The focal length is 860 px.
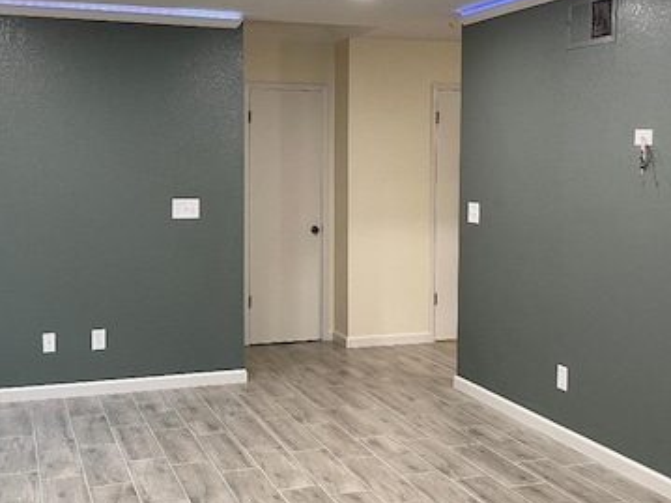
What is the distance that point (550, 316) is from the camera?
4.72 metres

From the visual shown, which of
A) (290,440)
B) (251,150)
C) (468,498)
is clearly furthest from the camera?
(251,150)

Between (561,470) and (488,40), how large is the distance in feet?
8.26

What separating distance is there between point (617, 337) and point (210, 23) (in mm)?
3158

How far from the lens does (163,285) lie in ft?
18.6

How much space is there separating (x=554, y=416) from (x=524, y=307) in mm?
618

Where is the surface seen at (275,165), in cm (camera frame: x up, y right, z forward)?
(69, -48, 691)

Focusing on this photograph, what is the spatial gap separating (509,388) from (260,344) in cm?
248

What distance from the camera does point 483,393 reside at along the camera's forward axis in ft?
17.8

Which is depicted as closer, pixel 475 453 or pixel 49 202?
pixel 475 453

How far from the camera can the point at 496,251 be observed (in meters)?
5.21

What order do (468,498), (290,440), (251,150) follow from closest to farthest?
1. (468,498)
2. (290,440)
3. (251,150)

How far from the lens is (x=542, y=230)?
187 inches

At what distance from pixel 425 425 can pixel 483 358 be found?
2.24ft

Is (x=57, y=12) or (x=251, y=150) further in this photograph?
(x=251, y=150)

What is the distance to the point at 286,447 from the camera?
15.0 ft

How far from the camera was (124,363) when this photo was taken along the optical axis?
18.4ft

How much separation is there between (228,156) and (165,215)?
1.89 feet

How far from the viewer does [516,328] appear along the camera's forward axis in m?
5.04

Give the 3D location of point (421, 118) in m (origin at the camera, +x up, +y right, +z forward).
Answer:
(1.07, 0.69, 6.92)

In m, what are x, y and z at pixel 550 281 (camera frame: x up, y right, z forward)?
(-0.16, 1.16, 4.70)

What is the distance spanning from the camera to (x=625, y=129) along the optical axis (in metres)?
4.09

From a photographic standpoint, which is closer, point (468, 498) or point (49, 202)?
point (468, 498)
